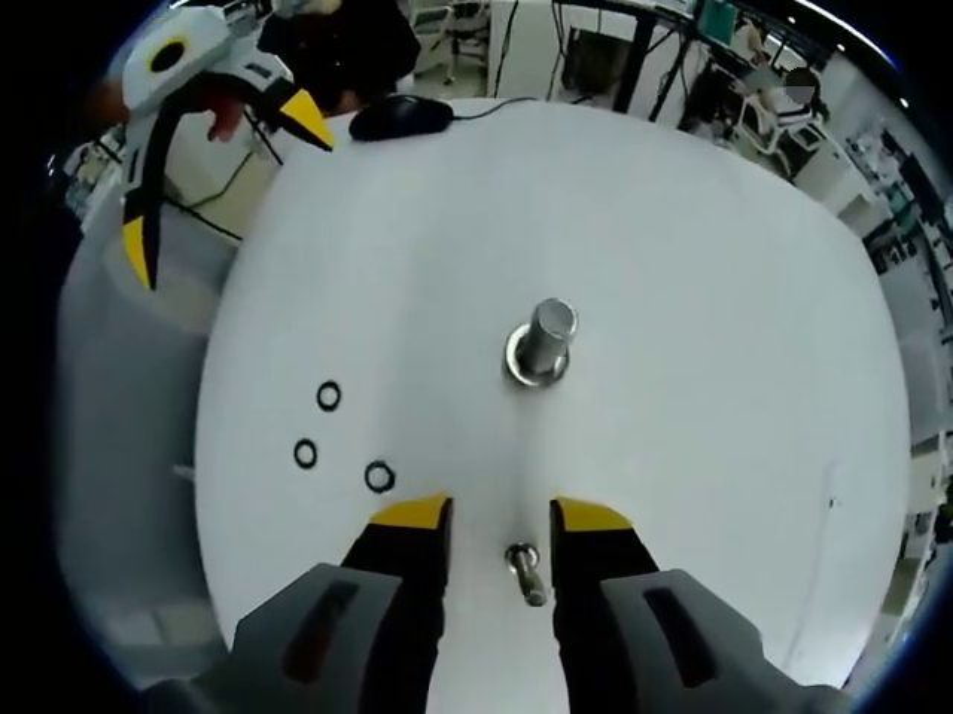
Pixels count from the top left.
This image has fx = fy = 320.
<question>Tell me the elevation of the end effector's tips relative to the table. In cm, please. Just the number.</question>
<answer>4.1</answer>
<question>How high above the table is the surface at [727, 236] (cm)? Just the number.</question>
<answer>0.0</answer>
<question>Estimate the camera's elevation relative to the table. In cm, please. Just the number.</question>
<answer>17.9</answer>
